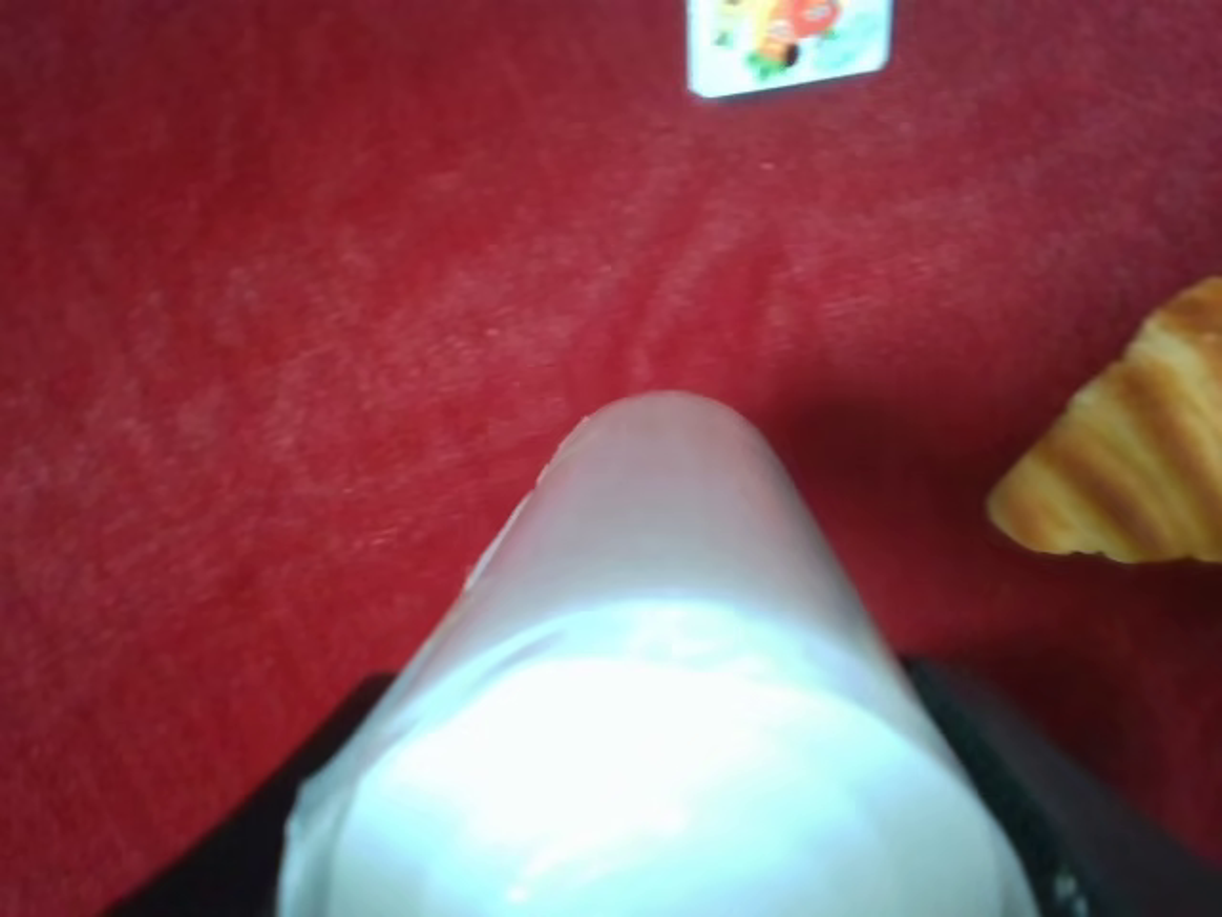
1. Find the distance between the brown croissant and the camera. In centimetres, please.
31.6 centimeters.
